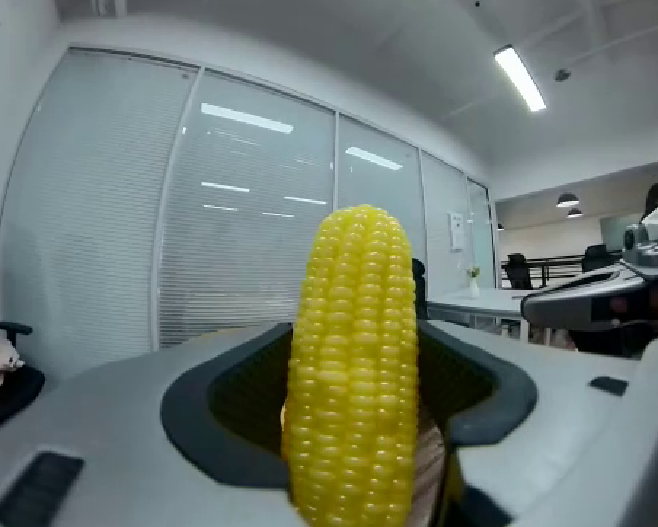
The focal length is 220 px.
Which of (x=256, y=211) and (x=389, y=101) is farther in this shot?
(x=389, y=101)

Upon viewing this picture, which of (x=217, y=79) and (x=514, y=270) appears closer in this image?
(x=217, y=79)

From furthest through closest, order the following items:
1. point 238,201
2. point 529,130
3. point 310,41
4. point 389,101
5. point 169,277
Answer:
1. point 529,130
2. point 389,101
3. point 310,41
4. point 238,201
5. point 169,277

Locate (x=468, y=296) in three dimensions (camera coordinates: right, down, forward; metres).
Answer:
(1.313, 0.361, 1.894)

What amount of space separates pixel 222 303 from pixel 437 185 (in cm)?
234.0

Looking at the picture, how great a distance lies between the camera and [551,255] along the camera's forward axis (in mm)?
4269

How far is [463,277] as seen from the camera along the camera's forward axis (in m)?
2.403

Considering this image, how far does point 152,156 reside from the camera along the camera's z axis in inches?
37.96

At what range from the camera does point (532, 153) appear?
2.392 meters

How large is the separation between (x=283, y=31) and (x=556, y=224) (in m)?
7.285

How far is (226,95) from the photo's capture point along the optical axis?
1.120m

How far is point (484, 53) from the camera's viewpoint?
145.6cm

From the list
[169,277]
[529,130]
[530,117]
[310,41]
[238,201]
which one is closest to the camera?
[169,277]

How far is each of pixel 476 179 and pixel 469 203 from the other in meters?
0.588

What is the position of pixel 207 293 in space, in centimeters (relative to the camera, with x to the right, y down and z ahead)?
(-66.6, 18.1, 116.5)

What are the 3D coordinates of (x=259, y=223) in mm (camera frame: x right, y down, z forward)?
(-422, -233, 1296)

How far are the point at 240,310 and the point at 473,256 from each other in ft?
9.124

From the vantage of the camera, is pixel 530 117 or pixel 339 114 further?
pixel 530 117

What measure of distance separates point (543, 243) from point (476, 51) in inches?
218.13

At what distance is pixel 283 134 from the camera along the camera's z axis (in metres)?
1.335

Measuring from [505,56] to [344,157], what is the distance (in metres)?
1.760

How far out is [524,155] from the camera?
2.505 metres

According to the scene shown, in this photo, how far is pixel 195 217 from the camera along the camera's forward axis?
43.93 inches
